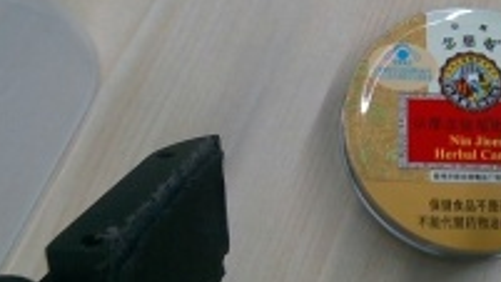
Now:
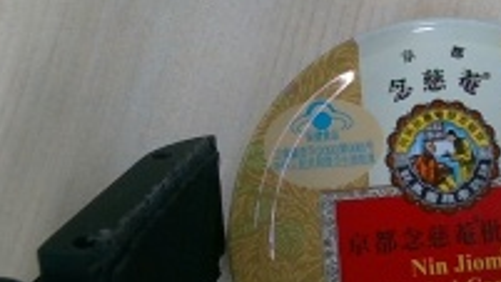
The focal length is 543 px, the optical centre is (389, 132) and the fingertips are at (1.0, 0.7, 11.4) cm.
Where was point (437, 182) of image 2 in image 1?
[467, 95]
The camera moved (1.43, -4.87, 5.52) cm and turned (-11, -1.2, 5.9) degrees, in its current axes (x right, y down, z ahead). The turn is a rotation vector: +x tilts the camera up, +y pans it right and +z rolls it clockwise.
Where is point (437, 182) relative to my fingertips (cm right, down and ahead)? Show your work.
Match in image 1: (467, 95)
Lens distortion: small
Without the rotation = (467, 95) rotated by (11, 1.2, -5.9) degrees = (472, -21)
Disparity in y = -21 - 182 = -203 px
Pixels from centre = -21 - 132 = -153 px
Depth = (focal length * move down - pixels from centre * move ahead) / disparity = (543 * (-4.87) - (-153) * 5.52) / (-203) = (-2644.41 - (-844.56)) / (-203) = -1799.85 / (-203) = 8.9 cm
Right of the camera = (x - centre x) * depth / focal length = (437 - 389) * 8.9 / 543 = 0.8 cm
Down from the camera = (y - centre y) * depth / focal length = (182 - 132) * 8.9 / 543 = 0.8 cm
Offset = (right, down, depth) - fingertips = (0.8, 0.8, 8.9) - (1.0, 0.7, 11.4) = (-0.2, 0.1, -2.5) cm
Is that point where the fingertips would close? yes
